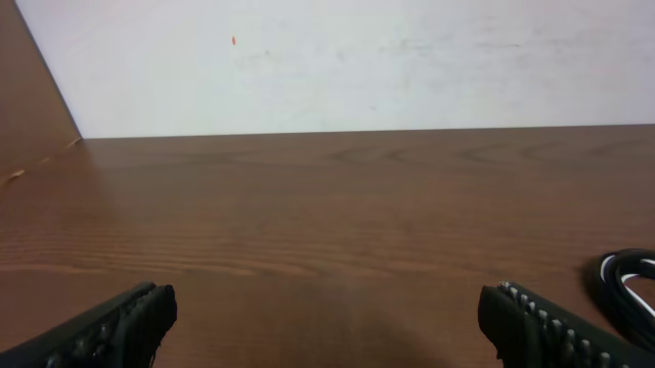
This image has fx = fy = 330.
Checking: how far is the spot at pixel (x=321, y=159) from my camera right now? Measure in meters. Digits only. 0.53
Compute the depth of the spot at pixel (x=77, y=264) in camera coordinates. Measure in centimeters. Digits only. 36
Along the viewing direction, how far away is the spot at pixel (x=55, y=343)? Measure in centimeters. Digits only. 6
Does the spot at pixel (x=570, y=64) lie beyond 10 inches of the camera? yes
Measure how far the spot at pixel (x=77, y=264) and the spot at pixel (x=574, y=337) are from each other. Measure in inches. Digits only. 17
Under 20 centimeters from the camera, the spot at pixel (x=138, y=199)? no
